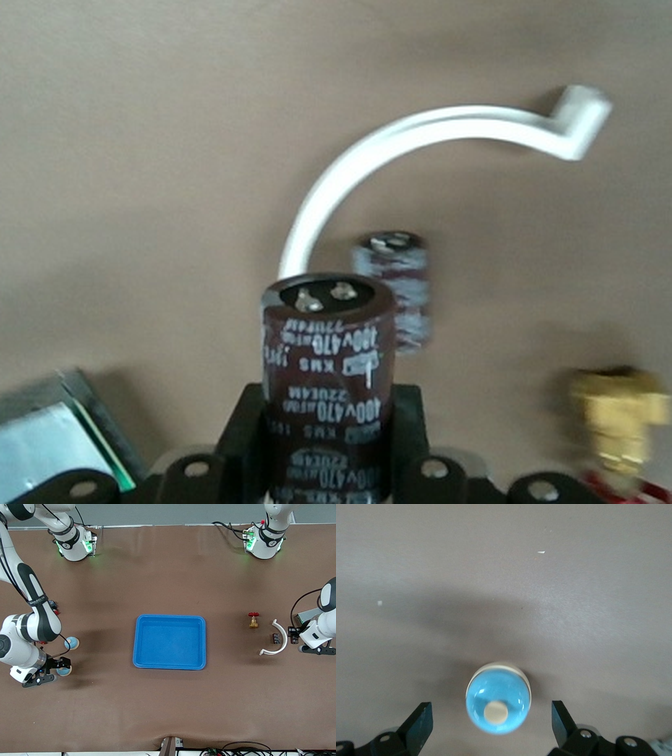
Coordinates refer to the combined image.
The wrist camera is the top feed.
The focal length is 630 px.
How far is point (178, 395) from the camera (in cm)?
30.6
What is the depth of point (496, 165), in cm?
27.2
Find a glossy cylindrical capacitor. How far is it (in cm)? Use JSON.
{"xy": [327, 376], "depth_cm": 12.6}
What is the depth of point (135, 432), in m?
0.312
